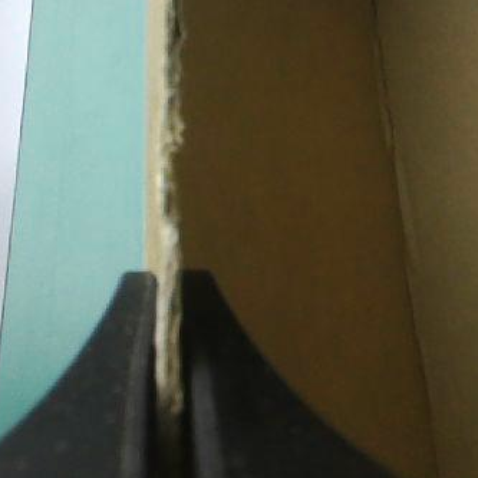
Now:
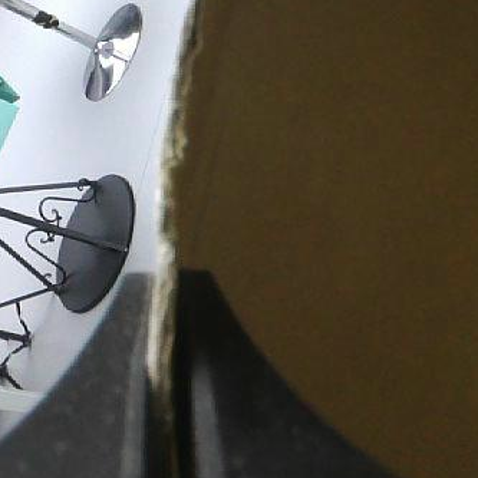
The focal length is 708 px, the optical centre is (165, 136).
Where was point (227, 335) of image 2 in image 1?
on the gripper
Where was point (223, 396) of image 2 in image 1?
on the gripper
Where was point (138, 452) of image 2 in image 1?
on the gripper
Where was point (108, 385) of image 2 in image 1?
on the gripper
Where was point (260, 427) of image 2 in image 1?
on the gripper
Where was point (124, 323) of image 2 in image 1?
on the gripper
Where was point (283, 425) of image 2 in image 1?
on the gripper
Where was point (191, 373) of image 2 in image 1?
on the gripper
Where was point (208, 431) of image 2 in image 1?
on the gripper
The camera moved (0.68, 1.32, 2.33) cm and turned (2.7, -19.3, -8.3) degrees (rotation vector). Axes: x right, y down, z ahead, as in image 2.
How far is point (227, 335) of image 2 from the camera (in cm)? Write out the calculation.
Same point in image 1: it moves with the camera, so can't triangulate
Depth ≈ 9.4 cm
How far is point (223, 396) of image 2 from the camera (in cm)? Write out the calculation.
Same point in image 1: it moves with the camera, so can't triangulate
Depth ≈ 7.9 cm
